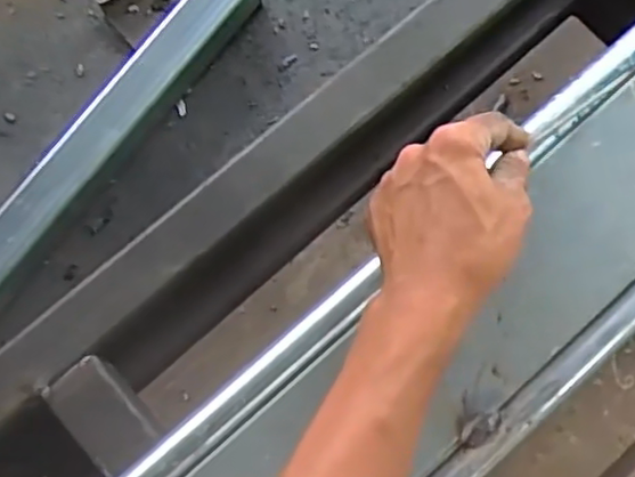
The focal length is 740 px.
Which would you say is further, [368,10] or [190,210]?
[368,10]

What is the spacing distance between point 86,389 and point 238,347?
0.168 m

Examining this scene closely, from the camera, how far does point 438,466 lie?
1.360ft

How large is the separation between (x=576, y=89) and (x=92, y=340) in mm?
346

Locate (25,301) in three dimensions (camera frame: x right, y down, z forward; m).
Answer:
(-0.239, 0.052, 0.601)

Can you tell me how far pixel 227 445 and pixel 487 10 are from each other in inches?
13.15

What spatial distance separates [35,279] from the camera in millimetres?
605

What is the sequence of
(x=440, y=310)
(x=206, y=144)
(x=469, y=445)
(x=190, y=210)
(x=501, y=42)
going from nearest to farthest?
1. (x=440, y=310)
2. (x=469, y=445)
3. (x=190, y=210)
4. (x=501, y=42)
5. (x=206, y=144)

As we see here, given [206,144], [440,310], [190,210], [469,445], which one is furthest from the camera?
[206,144]

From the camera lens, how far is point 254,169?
19.09 inches

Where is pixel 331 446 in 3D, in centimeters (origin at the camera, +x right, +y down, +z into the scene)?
(0.6, 9.2, 32.7)

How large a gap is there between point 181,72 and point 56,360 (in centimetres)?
27.7

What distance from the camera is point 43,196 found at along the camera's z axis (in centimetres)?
58.4

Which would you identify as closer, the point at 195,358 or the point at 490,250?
the point at 490,250

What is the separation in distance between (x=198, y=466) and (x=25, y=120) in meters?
0.369

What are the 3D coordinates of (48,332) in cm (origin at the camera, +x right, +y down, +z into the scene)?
(-16.5, 5.8, 45.1)

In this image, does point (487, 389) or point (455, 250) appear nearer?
point (455, 250)

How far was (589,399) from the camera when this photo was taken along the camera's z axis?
59.0cm

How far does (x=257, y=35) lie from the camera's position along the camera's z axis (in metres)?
0.655

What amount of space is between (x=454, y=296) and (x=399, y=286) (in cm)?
2.9

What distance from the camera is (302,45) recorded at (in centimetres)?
65.6

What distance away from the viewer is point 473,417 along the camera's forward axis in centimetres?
42.3

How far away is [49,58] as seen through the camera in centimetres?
64.9
